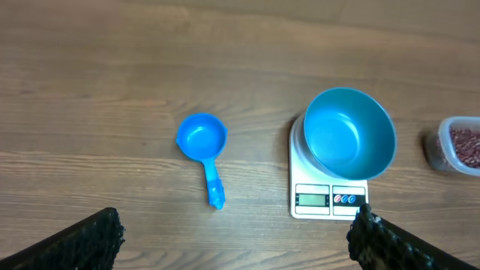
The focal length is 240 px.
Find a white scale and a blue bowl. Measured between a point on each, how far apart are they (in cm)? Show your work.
White scale: at (327, 197), depth ≈ 46.1 cm
Blue bowl: at (349, 127), depth ≈ 49.1 cm
Difference in the image plane ≈ 14.4 cm
Depth difference = 49.1 − 46.1 = 3.0 cm
Straight-line distance = √(difference in the image plane² + depth difference²) = √(14.4² + 3.0²) = 14.7 cm
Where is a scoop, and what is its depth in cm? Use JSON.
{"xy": [202, 130], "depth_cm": 48.2}
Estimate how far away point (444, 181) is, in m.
0.526
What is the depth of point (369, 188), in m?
0.497
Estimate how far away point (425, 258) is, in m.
0.062
